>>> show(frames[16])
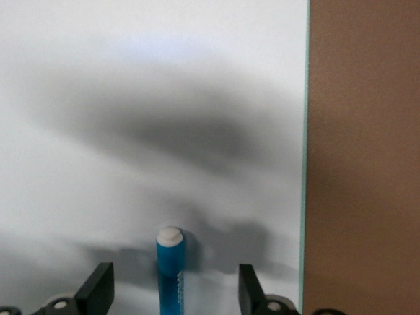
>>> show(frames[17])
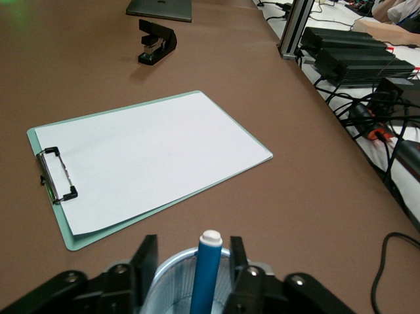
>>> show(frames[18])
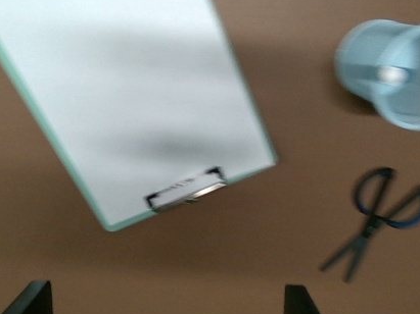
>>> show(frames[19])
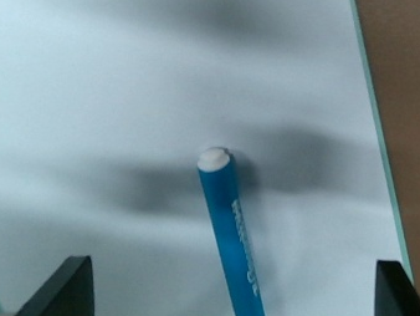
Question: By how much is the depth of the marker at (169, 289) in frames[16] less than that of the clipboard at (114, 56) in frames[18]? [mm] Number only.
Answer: 250

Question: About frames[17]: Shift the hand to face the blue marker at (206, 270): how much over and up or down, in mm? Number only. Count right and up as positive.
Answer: +8, -9

